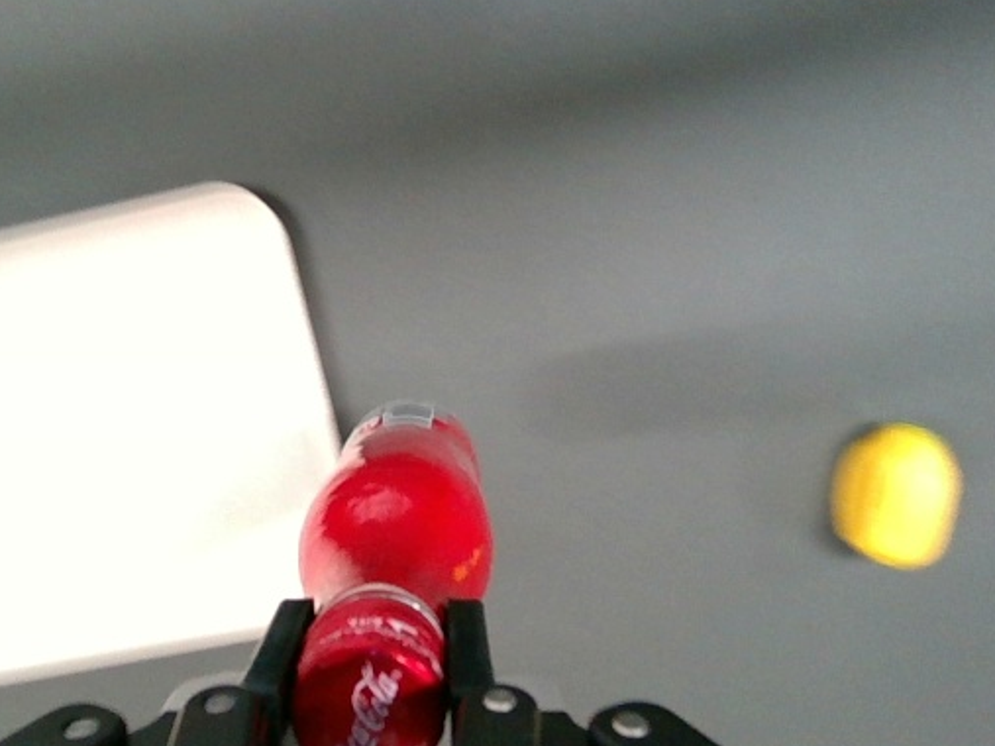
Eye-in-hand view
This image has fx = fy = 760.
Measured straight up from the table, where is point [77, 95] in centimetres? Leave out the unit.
0.0
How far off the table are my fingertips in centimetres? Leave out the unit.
28.4
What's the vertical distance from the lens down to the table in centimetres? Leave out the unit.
42.4
